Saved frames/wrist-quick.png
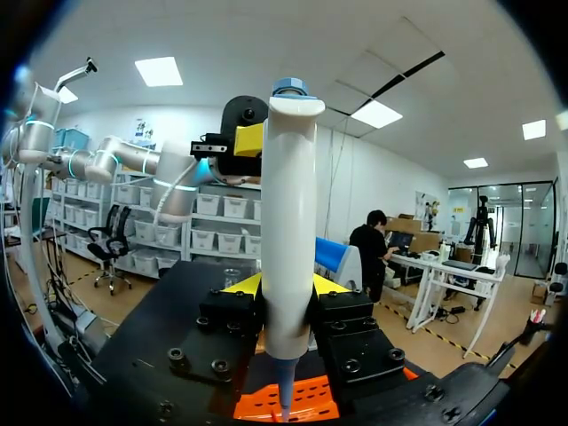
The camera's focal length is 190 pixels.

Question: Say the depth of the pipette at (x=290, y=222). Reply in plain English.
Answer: About 0.08m from the camera.

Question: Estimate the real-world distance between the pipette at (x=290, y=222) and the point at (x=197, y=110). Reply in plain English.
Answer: 3.15m

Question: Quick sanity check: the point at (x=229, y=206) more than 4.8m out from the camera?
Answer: no

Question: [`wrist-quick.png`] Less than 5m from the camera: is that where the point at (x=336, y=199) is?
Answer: yes

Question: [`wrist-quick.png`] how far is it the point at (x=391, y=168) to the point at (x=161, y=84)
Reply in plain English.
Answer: That's roughly 4.37m.

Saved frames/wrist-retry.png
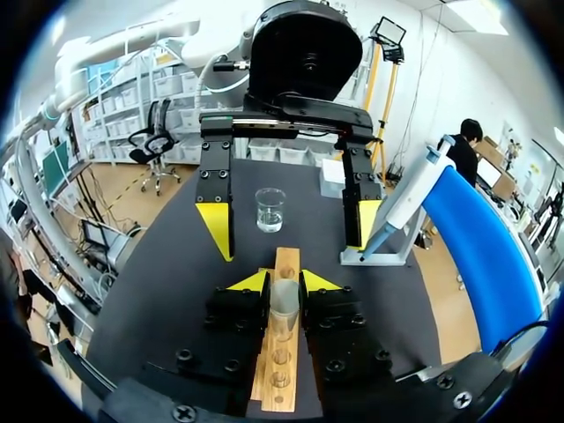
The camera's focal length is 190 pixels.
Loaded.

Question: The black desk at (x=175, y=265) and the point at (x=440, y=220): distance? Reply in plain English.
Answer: Best guess: 0.45m.

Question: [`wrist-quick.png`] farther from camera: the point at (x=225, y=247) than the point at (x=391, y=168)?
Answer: no

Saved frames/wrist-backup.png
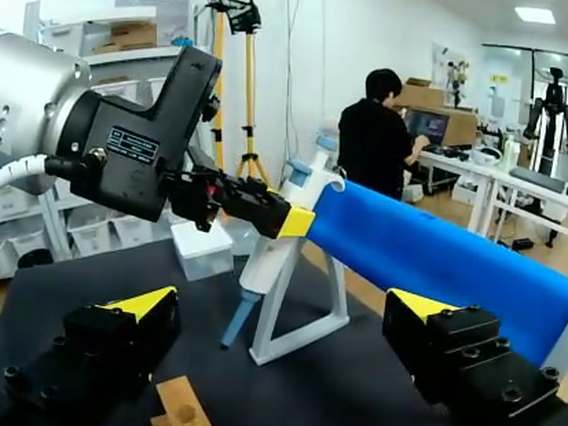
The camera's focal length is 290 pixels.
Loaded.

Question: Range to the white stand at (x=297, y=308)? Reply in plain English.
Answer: 0.48m.

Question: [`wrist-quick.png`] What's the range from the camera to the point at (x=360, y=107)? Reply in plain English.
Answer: I'd estimate 2.20m.

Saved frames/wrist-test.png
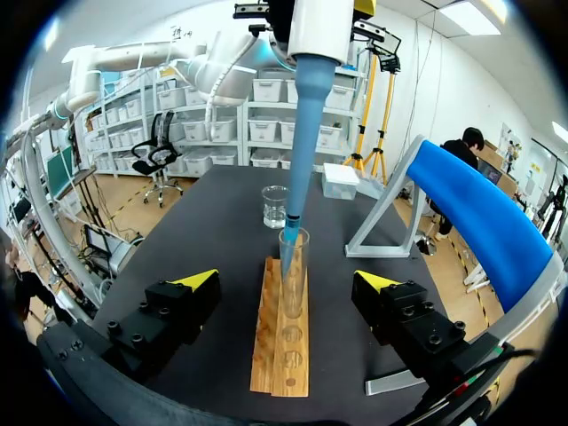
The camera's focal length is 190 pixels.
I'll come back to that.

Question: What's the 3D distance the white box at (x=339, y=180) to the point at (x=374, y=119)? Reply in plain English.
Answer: approx 1.95m

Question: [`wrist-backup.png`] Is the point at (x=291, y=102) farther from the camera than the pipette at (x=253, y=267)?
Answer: yes

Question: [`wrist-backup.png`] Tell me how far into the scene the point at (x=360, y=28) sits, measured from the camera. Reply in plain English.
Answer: 2.60m, roughly.

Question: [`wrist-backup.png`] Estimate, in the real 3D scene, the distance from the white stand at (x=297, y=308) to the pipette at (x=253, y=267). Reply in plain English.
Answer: It's about 0.26m.

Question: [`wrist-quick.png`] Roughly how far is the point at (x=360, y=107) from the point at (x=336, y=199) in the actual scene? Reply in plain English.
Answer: Close to 1.55m.

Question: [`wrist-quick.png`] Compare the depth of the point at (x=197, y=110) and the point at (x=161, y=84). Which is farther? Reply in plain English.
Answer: The point at (x=197, y=110) is more distant.

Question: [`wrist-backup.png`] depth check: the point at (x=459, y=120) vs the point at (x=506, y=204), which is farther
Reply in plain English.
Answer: It's the point at (x=459, y=120).

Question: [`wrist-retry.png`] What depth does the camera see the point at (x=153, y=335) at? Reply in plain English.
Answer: About 0.20m.

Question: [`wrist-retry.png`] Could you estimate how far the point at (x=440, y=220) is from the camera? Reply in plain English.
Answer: I'd estimate 0.17m.

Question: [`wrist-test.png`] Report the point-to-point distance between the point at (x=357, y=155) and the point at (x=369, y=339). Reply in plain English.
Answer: Approximately 1.70m.

